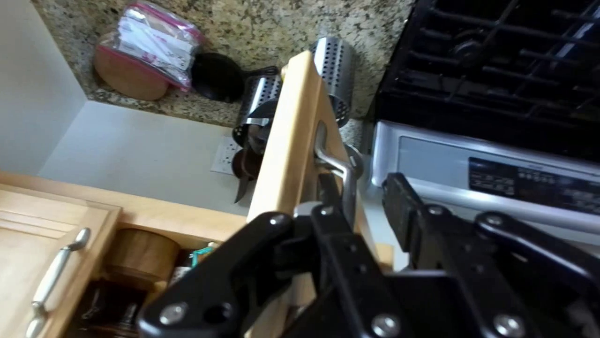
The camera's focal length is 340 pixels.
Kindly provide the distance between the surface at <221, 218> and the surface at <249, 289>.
40.1cm
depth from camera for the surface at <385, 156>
77.2cm
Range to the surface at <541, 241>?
10.8cm
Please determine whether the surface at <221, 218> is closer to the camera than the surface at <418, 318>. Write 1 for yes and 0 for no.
0
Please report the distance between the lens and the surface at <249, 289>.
10.0cm
